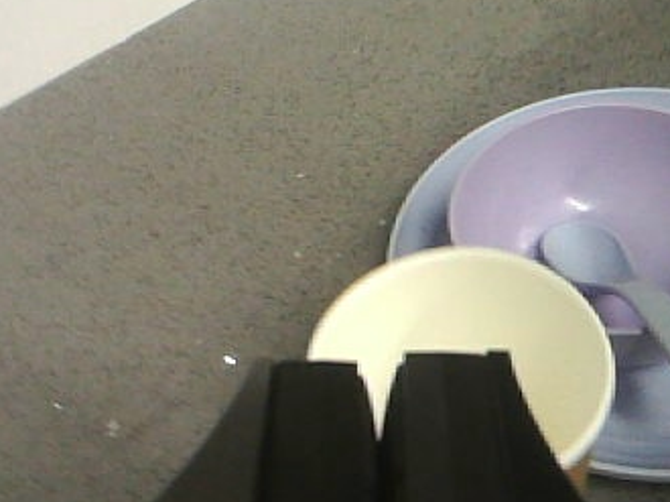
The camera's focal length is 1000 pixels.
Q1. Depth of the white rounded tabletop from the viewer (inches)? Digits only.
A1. not found

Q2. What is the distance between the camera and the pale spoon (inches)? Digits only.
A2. 15.3

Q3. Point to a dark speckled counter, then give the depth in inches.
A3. [161, 194], 22.6 inches

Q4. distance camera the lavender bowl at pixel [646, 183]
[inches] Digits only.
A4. 18.5

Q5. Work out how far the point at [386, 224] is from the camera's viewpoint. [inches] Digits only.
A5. 20.6

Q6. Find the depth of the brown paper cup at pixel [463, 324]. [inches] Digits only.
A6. 13.6

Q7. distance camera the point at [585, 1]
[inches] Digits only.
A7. 24.7

